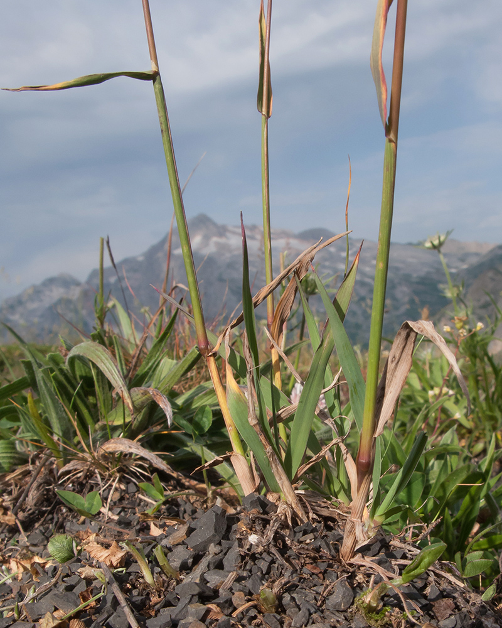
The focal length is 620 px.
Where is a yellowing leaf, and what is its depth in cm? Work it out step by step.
Pixel: (82, 81)
Opposite edges: (2, 88), (152, 73)
Size in the image = sqrt((152 - 2)^2 + (88 - 73)^2) = 151 px
Physical size ≈ 4.6 cm
Distance = focal length * physical size / size in the image = 620 * 4.6 / 151 = 18.9 cm
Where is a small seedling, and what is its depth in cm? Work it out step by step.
Pixel: (406, 574)
Opposite edges: (366, 605), (445, 543)
Size in the image = sqrt((445 - 366)^2 + (605 - 543)^2) = 100 px
Physical size ≈ 3.0 cm
Distance = focal length * physical size / size in the image = 620 * 3.0 / 100 = 18.6 cm
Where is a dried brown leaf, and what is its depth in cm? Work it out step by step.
Pixel: (279, 280)
Opposite edges: (213, 350), (349, 231)
Size in the image = sqrt((349 - 213)^2 + (350 - 231)^2) = 181 px
Physical size ≈ 6.2 cm
Distance = focal length * physical size / size in the image = 620 * 6.2 / 181 = 21.2 cm
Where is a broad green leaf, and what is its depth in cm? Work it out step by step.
Pixel: (345, 357)
Opposite edges: (316, 273), (360, 429)
Size in the image = sqrt((360 - 316)^2 + (429 - 273)^2) = 162 px
Physical size ≈ 5.3 cm
Distance = focal length * physical size / size in the image = 620 * 5.3 / 162 = 20.3 cm
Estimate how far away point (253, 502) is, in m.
0.21
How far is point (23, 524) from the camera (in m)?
0.27
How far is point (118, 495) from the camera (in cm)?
27.3
